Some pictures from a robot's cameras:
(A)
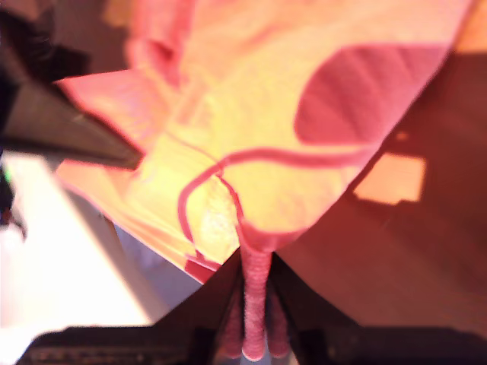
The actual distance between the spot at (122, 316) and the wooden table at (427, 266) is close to 0.233m.
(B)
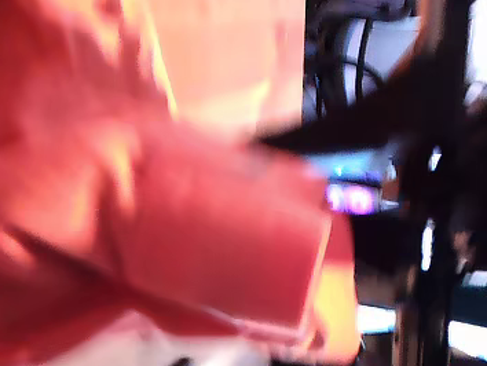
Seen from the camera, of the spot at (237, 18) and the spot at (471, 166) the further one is the spot at (237, 18).
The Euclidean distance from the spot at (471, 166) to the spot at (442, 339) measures 0.057m.
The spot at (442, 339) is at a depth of 0.200m.
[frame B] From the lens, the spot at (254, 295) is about 0.154m away.
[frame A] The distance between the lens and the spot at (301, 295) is 0.093m.
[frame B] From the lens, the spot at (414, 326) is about 0.202m away.
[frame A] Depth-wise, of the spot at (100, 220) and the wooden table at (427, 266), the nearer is the wooden table at (427, 266).
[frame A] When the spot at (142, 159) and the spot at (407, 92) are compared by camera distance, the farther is the spot at (142, 159).
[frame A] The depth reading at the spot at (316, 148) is 0.156m.
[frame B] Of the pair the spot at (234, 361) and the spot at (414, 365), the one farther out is the spot at (234, 361).
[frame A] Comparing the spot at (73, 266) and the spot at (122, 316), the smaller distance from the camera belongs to the spot at (122, 316).
